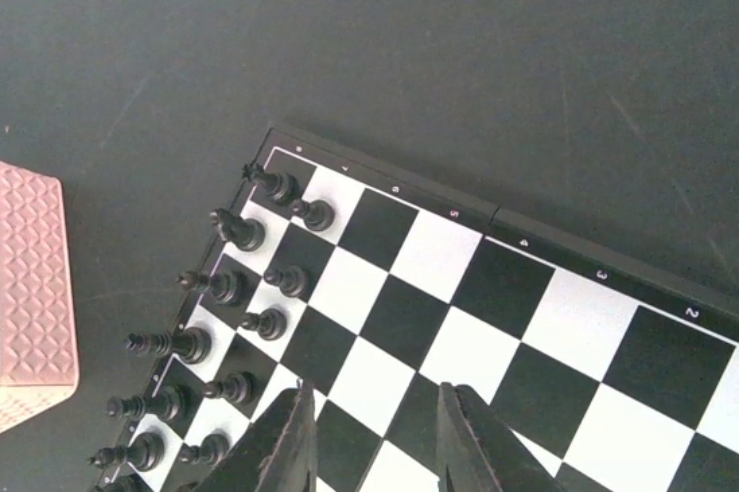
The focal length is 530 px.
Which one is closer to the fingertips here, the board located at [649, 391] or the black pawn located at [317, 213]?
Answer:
The nearer one: the board.
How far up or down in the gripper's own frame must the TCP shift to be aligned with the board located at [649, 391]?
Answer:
Shift 5.8 cm down.
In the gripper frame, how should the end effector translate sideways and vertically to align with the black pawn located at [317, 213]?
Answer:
You'd move 2.7 cm left and 3.1 cm down.
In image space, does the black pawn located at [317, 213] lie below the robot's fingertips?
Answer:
No.
